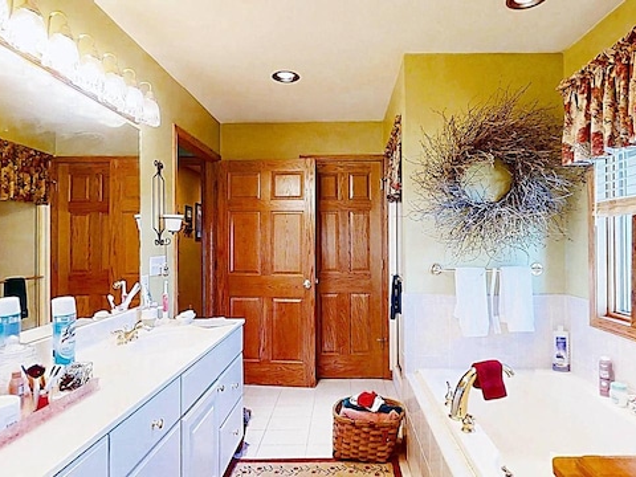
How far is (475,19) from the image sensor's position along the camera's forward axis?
2.42m

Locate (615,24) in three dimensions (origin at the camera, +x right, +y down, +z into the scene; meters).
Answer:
(1.39, -1.00, 2.29)

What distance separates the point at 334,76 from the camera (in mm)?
3295

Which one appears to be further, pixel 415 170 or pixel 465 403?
pixel 415 170

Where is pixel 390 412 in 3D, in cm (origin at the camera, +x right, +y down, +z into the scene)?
(44, 105, 300)

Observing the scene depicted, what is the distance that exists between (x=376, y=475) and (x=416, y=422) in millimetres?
449

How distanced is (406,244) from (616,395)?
1280mm

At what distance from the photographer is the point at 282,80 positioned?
3.36 meters

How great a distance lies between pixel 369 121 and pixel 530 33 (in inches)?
80.8

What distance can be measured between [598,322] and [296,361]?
257 centimetres

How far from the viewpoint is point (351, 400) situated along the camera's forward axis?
311 centimetres

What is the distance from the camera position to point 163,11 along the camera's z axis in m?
2.35

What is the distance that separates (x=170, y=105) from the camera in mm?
3224

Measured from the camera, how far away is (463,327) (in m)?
2.75

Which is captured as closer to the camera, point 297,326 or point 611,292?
point 611,292

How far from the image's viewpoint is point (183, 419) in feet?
6.59

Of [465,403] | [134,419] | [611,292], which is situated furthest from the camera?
[611,292]

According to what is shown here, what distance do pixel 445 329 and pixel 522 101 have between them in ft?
4.56

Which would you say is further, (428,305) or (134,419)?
(428,305)

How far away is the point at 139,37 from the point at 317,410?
277cm

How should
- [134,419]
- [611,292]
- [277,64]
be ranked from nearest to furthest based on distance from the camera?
[134,419] < [611,292] < [277,64]

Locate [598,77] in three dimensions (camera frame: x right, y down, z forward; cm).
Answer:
(126, -72, 220)

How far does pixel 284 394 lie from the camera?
4.19 metres
